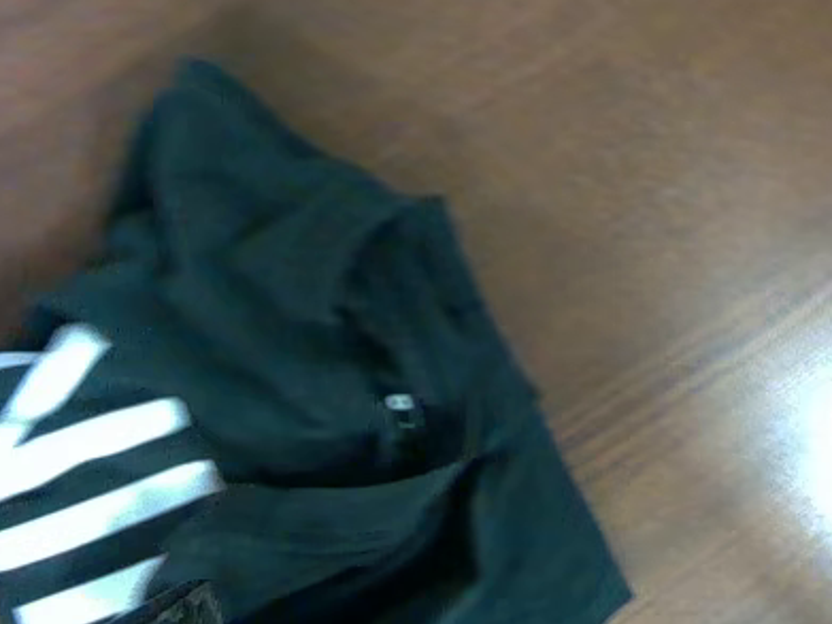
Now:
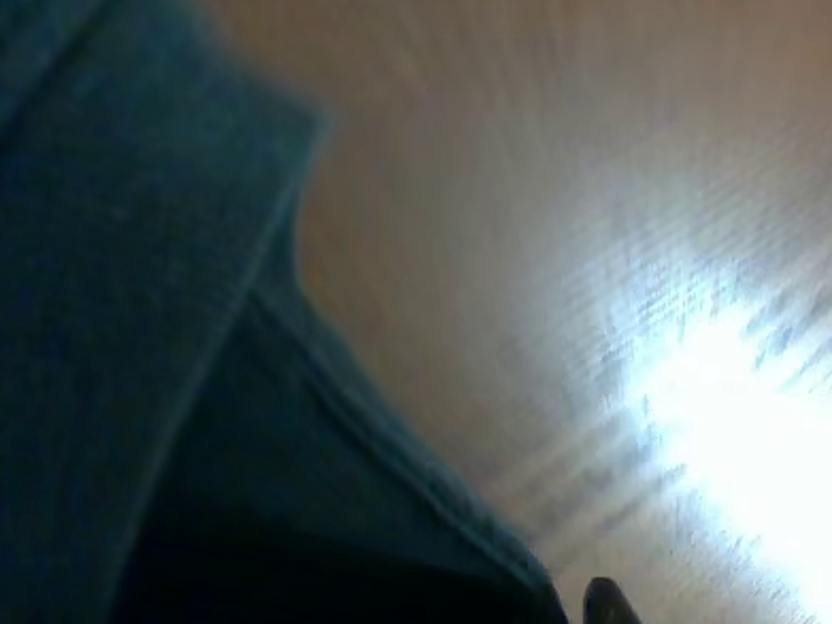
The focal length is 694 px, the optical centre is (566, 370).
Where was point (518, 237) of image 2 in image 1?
[643, 267]
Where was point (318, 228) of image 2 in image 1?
[570, 266]
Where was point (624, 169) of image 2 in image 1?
[688, 238]
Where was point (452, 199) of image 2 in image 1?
[617, 254]
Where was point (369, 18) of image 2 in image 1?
[586, 196]
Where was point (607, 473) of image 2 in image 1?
[691, 370]
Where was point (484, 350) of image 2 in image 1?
[632, 311]
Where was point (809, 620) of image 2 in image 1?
[827, 474]
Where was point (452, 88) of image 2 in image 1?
[615, 215]
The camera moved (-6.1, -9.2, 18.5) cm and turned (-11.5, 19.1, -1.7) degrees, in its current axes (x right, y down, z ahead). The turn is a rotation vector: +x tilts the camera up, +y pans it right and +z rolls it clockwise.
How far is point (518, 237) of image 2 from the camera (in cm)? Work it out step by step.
Match in image 1: (643, 267)
Lens distortion: small
Corrected for the turn = (643, 267) rotated by (11.5, -19.1, 1.7) degrees = (411, 112)
Shift in y = 112 - 237 = -125 px
Pixels from centre = 112 - 370 = -258 px
Depth = (focal length × move down - pixels from centre × move ahead) / shift = (694 × (-9.2) - (-258) × 18.5) / (-125) = (-6384.8 - (-4773)) / (-125) = -1611.8 / (-125) = 12.9 cm
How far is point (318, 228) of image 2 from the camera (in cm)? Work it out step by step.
Match in image 1: (570, 266)
Lens distortion: small
Corrected for the turn = (570, 266) rotated by (11.5, -19.1, 1.7) degrees = (329, 102)
Shift in y = 102 - 228 = -126 px
Pixels from centre = 102 - 370 = -268 px
Depth = (focal length × move down - pixels from centre × move ahead) / shift = (694 × (-9.2) - (-268) × 18.5) / (-126) = (-6384.8 - (-4958)) / (-126) = -1426.8 / (-126) = 11.3 cm
